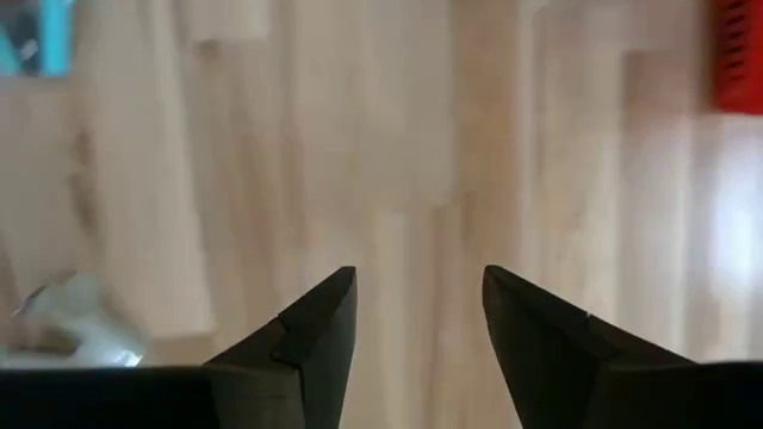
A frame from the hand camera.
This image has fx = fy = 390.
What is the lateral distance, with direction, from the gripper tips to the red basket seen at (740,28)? 164 mm right
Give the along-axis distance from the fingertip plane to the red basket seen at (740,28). roughly 115 mm
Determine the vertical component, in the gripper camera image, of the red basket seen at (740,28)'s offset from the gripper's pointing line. 76 mm up
